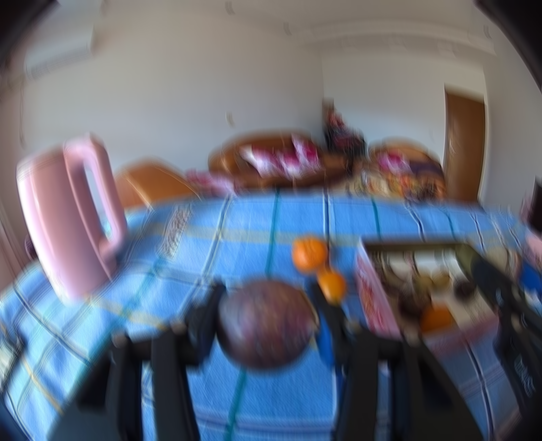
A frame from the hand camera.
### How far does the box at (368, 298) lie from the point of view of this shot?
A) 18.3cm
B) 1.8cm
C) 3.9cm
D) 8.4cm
A

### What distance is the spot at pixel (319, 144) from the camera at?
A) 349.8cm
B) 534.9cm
A

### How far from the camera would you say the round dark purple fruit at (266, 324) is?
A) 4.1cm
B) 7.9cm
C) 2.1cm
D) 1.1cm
B

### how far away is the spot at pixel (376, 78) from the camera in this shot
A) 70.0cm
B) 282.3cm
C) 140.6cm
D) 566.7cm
B

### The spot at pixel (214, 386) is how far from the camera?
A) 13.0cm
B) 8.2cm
A

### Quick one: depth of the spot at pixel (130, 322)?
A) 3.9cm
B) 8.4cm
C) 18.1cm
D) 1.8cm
C

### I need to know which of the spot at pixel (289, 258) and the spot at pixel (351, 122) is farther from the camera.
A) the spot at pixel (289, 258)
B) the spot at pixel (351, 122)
B

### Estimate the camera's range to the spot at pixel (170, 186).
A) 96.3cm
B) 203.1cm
A

